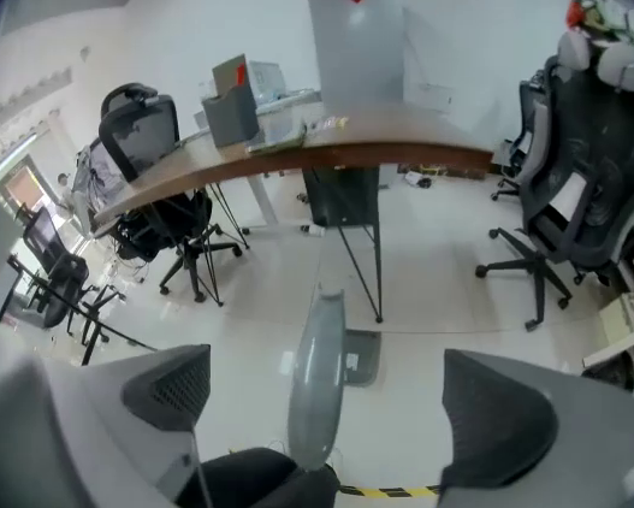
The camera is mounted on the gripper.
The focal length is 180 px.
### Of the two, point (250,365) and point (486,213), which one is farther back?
point (486,213)

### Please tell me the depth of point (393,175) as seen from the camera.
1.39 m

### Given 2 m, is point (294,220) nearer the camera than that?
yes

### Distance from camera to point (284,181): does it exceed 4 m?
no

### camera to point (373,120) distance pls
0.25 m

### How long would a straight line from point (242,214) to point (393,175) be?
1.35 m

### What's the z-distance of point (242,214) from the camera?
1.53 m

